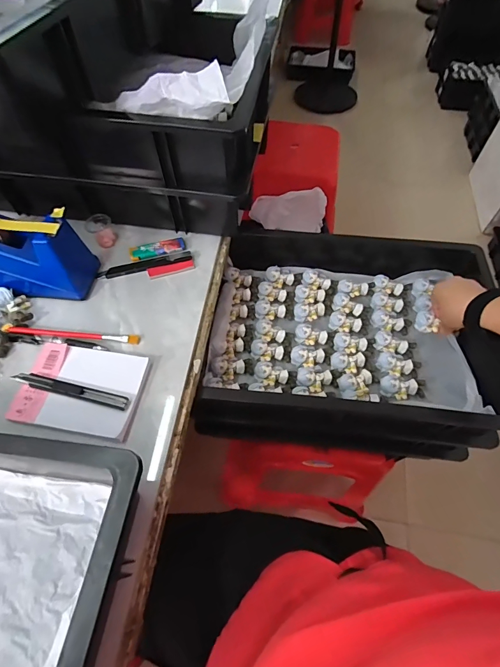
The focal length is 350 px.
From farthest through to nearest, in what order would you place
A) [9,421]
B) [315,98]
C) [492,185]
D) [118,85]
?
[315,98] → [492,185] → [118,85] → [9,421]

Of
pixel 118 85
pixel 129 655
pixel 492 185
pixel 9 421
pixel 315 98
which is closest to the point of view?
pixel 129 655

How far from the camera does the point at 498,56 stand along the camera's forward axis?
5.921ft

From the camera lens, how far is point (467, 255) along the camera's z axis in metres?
0.564

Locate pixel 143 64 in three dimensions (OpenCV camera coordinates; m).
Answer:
(-0.157, -0.398, 0.525)

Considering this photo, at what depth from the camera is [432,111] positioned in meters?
1.818

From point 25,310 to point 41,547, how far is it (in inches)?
10.99

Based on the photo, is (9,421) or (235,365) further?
(235,365)

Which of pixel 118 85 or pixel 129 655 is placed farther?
pixel 118 85

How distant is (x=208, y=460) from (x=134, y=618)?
2.466ft

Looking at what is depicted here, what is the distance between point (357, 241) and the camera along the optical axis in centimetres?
66.0

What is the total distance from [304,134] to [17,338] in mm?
1020

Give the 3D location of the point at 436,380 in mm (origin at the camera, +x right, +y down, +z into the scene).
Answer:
(287, 72, 546)

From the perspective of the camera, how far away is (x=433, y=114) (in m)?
1.806

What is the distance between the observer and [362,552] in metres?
0.395

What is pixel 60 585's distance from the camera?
1.039 feet

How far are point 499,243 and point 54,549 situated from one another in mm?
1541

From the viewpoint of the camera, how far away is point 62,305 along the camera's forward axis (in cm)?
47.1

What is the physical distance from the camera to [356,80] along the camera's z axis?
2.082m

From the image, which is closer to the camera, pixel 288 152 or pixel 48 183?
pixel 48 183

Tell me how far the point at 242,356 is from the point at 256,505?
655mm

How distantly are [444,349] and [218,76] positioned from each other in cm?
49.7

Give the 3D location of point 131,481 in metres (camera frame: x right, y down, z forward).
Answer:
(-0.091, 0.114, 0.273)
